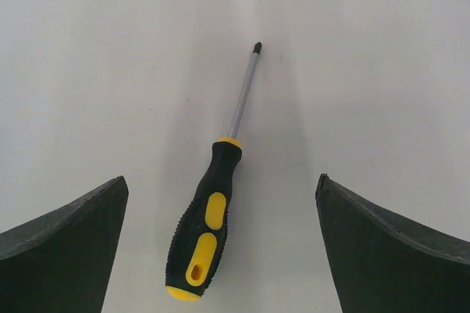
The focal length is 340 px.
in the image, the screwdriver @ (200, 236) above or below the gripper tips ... below
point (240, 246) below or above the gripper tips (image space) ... below
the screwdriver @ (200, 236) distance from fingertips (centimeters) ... 5.1
